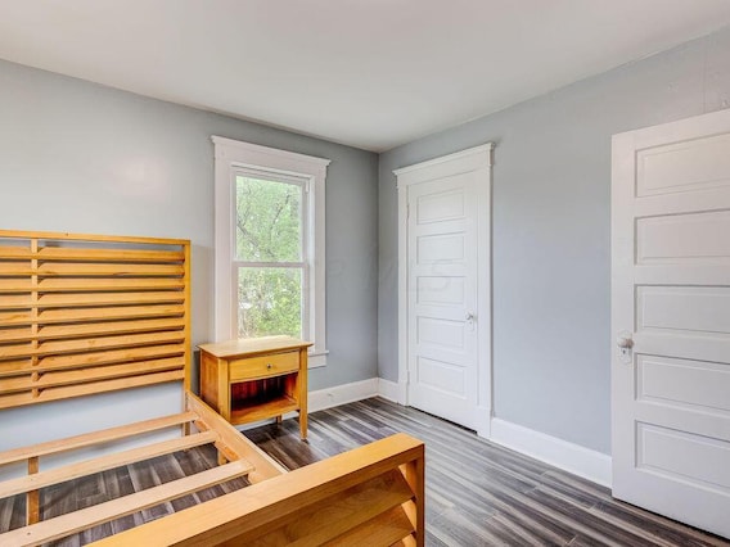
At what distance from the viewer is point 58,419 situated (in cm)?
241

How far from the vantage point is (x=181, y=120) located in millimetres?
2862

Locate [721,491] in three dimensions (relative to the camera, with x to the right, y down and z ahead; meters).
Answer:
(1.70, 1.04, 1.85)

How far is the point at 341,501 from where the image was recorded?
108 cm

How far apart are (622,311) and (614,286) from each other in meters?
0.14

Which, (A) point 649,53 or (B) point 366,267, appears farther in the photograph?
(B) point 366,267

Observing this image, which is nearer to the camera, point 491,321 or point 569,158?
point 569,158

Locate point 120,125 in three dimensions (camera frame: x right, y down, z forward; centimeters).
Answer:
(-162, -98, 262)

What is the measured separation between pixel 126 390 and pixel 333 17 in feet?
8.40

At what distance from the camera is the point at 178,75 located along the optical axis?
243 cm

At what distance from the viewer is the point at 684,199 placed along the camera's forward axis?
196 centimetres

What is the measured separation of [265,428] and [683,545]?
8.67ft

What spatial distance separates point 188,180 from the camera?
289 centimetres

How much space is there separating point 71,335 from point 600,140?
11.1 ft

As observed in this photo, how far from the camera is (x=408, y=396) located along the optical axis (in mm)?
3678

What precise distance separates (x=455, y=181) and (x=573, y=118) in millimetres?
974

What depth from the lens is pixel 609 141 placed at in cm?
231

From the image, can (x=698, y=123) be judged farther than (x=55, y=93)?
No

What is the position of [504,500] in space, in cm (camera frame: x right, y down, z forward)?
(78, 127, 219)

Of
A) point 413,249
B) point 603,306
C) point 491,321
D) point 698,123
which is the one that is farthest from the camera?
point 413,249

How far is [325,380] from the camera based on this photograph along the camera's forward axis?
3.63 metres

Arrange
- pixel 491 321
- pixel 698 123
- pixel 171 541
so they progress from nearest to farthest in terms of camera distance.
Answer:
pixel 171 541, pixel 698 123, pixel 491 321

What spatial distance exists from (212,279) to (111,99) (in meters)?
1.35
